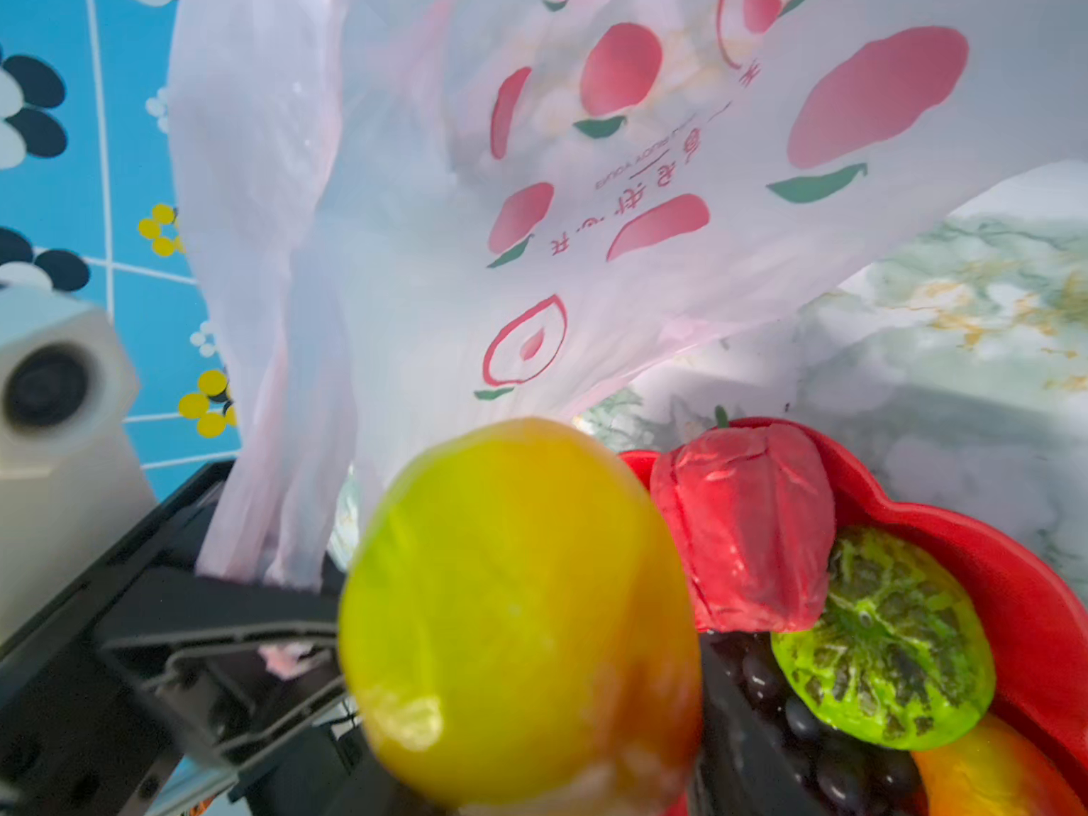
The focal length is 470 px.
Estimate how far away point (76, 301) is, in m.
0.109
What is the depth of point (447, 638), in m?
0.061
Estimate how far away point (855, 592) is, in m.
0.180
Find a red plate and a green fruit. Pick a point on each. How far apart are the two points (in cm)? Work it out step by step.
Red plate: at (1057, 695), depth ≈ 16.3 cm
Green fruit: at (891, 674), depth ≈ 16.5 cm
Offset across the image ≈ 5.6 cm
Depth offset = 16.5 - 16.3 = 0.2 cm
Straight-line distance = √(offset across the image² + depth offset²) = √(5.6² + 0.2²) = 5.6 cm
